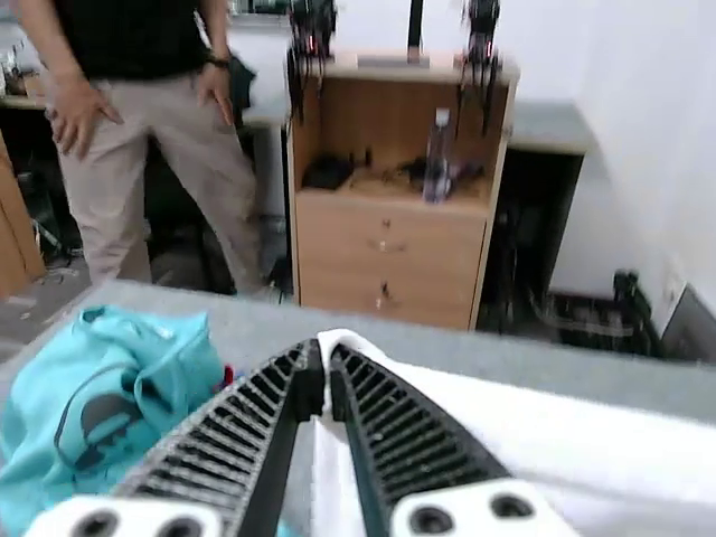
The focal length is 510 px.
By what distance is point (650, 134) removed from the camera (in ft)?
4.38

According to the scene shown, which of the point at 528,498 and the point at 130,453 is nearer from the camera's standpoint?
the point at 528,498

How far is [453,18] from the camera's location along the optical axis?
1.34 meters

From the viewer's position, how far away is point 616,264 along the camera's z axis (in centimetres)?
154.0

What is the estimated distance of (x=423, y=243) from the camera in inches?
49.78

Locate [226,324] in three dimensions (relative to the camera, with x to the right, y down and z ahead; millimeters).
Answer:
(-155, 84, 666)

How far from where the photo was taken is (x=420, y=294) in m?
1.33

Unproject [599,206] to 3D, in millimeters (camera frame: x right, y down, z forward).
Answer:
(746, -160, 1499)

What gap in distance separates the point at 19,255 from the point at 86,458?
177.5 centimetres

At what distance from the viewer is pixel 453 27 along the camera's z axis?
135.4 centimetres

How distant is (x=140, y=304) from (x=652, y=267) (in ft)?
4.26

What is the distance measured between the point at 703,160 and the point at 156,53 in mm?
1249

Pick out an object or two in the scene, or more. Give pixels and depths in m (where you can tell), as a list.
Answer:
- white shirt [537,446]
- wooden cabinet [392,213]: 1.245 m
- turquoise shirt [100,392]: 0.360 m

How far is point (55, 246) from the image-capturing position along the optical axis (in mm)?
2056

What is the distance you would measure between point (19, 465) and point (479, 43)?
1.07 m

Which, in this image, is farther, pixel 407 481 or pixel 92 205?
pixel 92 205

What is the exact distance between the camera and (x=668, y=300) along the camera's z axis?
128.5 cm
